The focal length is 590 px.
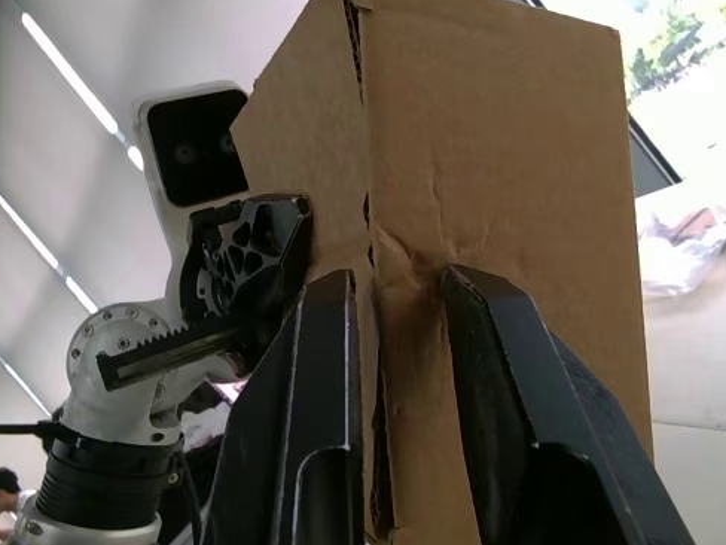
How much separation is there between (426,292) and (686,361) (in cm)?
40.9

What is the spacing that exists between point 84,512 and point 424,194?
9.44 inches

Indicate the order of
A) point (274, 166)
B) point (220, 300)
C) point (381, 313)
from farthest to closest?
1. point (220, 300)
2. point (274, 166)
3. point (381, 313)

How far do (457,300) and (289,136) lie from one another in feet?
0.207

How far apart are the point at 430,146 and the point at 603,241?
0.047 metres

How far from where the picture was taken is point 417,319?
0.334 ft

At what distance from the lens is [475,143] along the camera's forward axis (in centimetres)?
10.7

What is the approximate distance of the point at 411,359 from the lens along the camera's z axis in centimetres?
10.1

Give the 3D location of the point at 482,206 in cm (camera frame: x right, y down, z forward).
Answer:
(2.2, -1.2, 10.8)

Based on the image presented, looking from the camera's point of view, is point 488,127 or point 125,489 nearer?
point 488,127

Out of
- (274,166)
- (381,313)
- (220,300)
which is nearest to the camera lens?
(381,313)

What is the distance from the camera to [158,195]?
22.5 cm

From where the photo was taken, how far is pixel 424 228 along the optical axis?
0.339 ft

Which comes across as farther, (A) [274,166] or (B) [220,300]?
(B) [220,300]

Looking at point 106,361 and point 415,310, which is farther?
point 106,361

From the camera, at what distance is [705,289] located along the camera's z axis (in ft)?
1.633

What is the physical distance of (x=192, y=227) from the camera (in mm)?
212

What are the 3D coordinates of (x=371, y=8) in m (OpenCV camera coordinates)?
(0.001, -0.043, 0.095)

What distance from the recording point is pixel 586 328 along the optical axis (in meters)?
0.122

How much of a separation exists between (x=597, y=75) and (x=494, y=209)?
4.1cm

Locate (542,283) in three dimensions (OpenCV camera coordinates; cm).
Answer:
(3.5, 0.2, 11.6)

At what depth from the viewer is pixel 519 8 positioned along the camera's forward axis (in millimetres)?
110

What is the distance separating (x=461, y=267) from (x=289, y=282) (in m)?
0.064
